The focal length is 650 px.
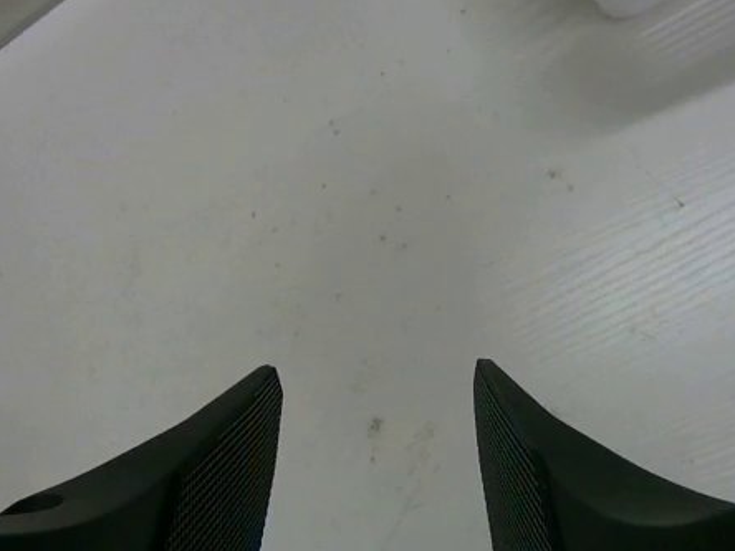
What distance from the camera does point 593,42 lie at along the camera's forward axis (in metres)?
0.361

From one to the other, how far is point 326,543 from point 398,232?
183mm

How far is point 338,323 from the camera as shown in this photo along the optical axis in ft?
1.279

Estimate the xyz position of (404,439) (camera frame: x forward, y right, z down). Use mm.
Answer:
(358, 21, 91)

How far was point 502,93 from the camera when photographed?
0.377 m

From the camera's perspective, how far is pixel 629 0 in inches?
13.18

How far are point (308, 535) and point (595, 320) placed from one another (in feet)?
0.657

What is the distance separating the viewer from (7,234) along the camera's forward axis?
0.525 m

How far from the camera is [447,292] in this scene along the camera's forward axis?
366 millimetres

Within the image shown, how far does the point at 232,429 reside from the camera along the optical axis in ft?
0.365

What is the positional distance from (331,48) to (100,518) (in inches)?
15.86

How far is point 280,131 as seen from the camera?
43.6 cm

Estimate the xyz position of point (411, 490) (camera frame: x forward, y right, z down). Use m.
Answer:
(0.351, 0.024, 0.117)

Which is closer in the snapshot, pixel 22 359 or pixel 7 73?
pixel 22 359

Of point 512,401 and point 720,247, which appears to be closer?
point 512,401

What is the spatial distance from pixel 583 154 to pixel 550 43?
0.071m

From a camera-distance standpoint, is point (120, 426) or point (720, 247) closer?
point (720, 247)

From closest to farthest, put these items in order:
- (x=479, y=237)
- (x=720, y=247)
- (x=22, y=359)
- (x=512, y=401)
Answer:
(x=512, y=401) → (x=720, y=247) → (x=479, y=237) → (x=22, y=359)

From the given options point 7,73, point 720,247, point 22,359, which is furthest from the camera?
point 7,73

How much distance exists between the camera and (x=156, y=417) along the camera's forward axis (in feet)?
1.410

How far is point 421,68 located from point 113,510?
36.8 centimetres

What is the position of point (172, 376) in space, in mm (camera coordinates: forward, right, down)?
(431, -127, 67)

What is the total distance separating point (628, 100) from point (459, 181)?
101mm
